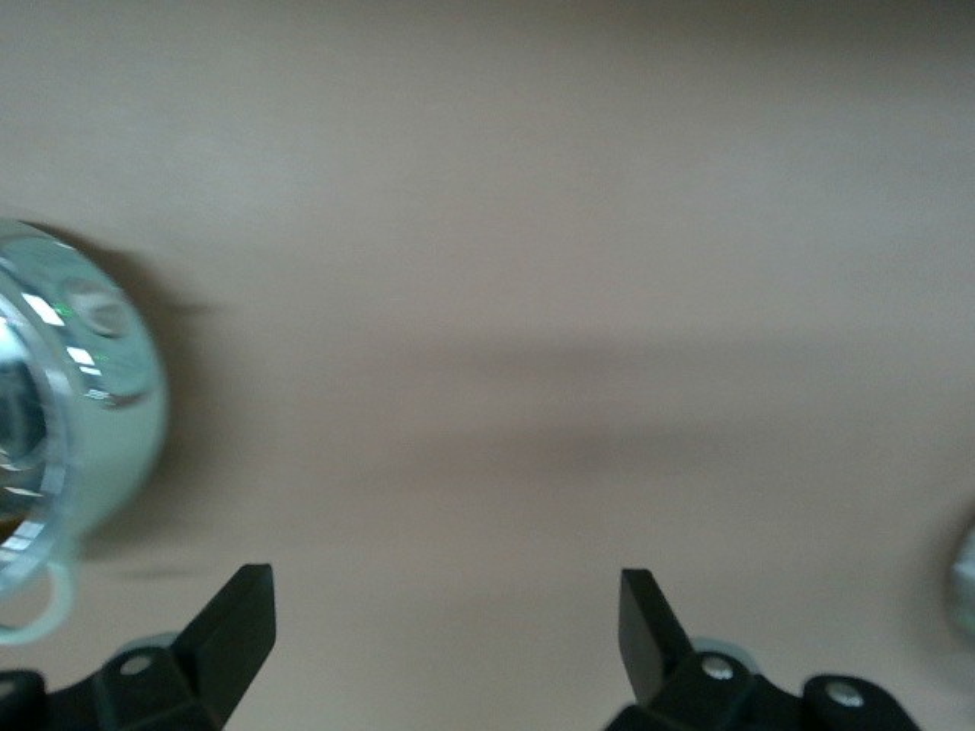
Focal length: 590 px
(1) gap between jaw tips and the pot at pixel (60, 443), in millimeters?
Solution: 288 mm
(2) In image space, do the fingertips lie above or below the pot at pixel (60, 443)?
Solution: below
